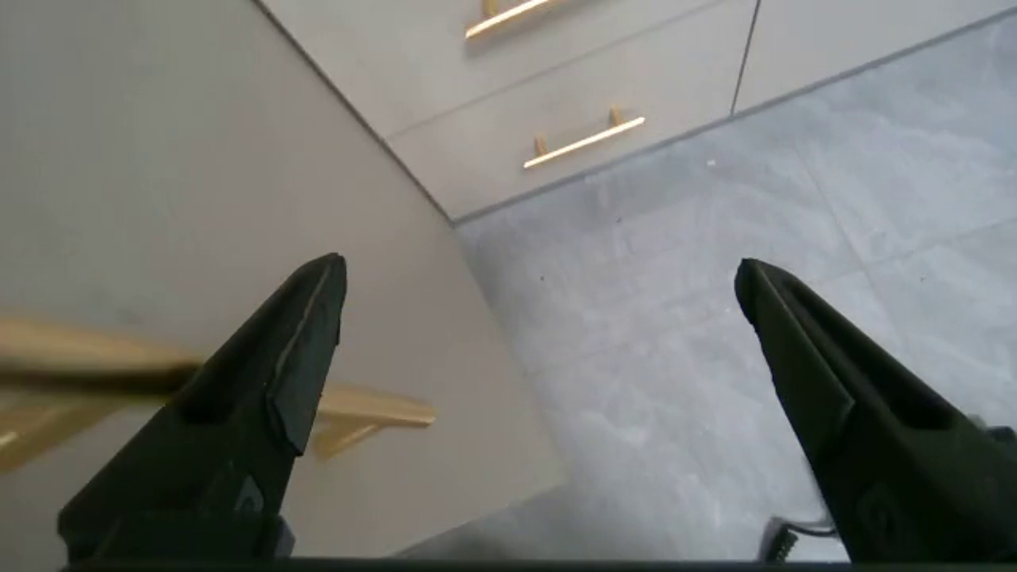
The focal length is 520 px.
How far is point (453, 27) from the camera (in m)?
0.421
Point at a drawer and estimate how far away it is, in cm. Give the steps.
Position in the image: (665, 73)
Endpoints: (422, 183), (742, 50)
Size in the image = sqrt((742 - 422)**2 + (183 - 50)**2) = 347 px
Real size ~ 36.5 cm
Distance = focal length * real size / size in the image = 520 * 36.5 / 347 = 54.7 cm
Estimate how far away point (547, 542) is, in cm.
69.8
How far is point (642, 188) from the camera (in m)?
0.810
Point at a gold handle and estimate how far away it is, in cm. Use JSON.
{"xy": [545, 156], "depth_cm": 60.6}
